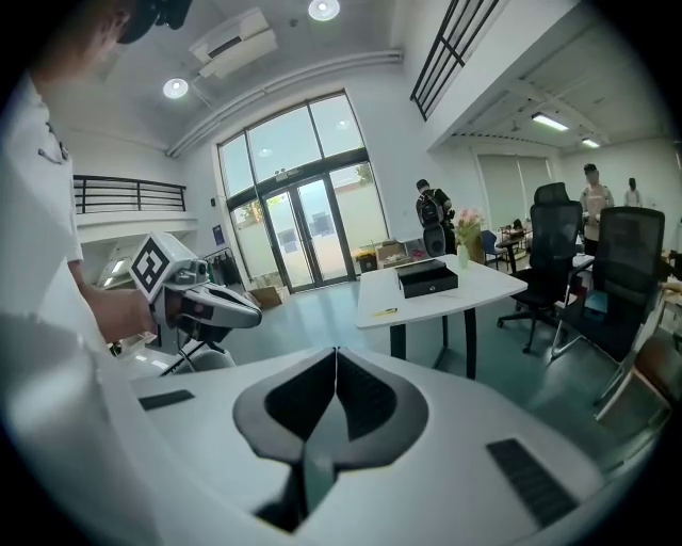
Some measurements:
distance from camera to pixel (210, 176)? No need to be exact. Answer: 3.0 meters or so.
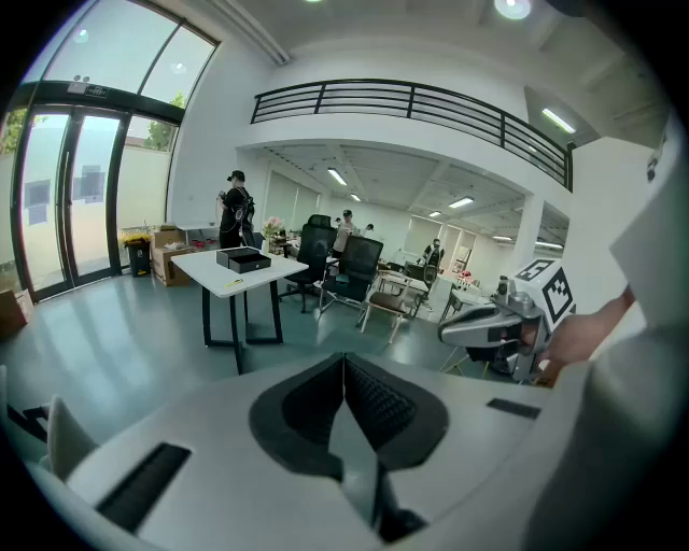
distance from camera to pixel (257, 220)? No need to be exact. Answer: 3.9 meters or so.
